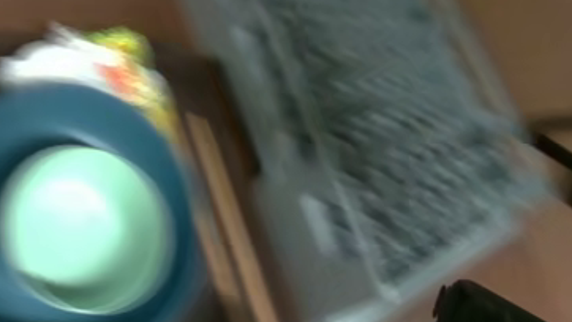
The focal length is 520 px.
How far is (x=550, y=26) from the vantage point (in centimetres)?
87.4

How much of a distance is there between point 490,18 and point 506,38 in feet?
0.147

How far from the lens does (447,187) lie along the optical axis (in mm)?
739

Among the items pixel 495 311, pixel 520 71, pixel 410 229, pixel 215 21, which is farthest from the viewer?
pixel 520 71

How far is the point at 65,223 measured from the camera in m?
0.384

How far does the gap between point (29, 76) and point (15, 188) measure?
0.092 meters

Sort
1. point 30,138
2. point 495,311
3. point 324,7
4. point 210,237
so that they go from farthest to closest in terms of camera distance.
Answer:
1. point 324,7
2. point 210,237
3. point 30,138
4. point 495,311

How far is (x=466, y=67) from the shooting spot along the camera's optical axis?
887 millimetres

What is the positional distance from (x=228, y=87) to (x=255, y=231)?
0.156 m

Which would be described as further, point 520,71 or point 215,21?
point 520,71

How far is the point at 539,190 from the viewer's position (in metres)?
0.869

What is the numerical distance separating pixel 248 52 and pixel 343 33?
8.95 inches

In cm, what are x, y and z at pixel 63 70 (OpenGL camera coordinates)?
(-18.4, 7.5, -40.0)

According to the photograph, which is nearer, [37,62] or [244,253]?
[37,62]

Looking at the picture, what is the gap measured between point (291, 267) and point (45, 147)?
265 millimetres

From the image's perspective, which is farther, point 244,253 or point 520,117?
point 520,117

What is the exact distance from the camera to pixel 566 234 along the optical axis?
926 mm

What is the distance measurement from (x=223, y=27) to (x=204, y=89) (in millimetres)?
69

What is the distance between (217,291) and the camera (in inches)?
18.39

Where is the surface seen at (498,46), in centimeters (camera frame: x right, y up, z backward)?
(36.0, 19.9, -92.9)

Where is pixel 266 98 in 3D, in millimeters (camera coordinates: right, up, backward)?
(-22, 64, -525)

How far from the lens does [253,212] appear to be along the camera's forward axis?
1.741 feet

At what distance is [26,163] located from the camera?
0.378 metres
